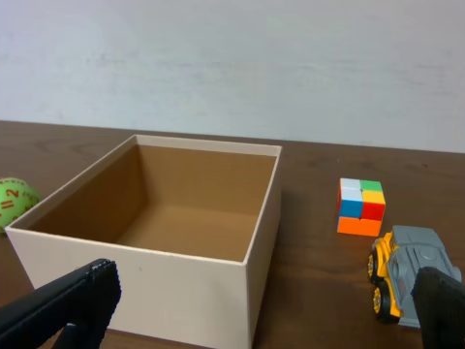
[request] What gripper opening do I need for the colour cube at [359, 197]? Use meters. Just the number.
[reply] 0.053
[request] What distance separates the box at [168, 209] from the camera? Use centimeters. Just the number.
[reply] 42.1
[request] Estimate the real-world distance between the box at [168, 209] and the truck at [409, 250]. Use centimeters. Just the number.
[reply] 29.7
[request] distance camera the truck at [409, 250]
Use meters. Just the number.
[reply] 0.260
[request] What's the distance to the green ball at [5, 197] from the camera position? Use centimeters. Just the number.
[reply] 35.0
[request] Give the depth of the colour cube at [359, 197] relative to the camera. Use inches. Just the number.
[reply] 14.2
